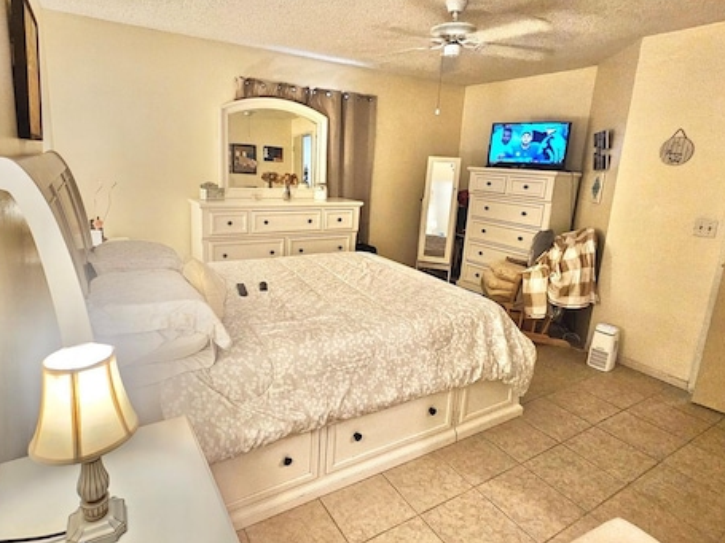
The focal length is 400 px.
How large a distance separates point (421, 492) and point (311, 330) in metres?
0.92

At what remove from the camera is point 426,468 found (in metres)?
2.10

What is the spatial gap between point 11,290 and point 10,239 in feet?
0.54

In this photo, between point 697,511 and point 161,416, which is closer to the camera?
point 161,416

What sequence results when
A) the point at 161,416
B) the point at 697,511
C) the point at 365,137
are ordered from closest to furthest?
the point at 161,416 < the point at 697,511 < the point at 365,137

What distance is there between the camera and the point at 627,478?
85.0 inches

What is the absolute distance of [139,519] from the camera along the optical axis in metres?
0.94

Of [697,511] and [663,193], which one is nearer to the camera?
[697,511]

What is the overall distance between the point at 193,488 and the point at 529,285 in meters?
2.96

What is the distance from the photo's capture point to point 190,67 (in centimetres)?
310

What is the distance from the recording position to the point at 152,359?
1377 millimetres

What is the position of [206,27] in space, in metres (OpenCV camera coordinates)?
(-1.18, -1.84, 2.80)

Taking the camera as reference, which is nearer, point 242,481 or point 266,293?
point 242,481

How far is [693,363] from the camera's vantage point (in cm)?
294

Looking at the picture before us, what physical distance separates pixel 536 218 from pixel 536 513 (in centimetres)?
249

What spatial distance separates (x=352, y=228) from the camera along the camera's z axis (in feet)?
13.1

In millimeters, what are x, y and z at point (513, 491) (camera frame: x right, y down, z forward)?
(690, 1006, 2015)

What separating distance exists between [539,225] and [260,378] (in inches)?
118

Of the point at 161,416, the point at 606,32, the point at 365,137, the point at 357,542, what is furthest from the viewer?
the point at 365,137

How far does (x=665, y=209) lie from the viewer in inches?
115

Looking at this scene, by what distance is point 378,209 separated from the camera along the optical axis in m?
4.55

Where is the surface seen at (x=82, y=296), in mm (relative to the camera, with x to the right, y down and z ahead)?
(-761, 64, 1048)

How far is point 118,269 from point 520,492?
2.10 m
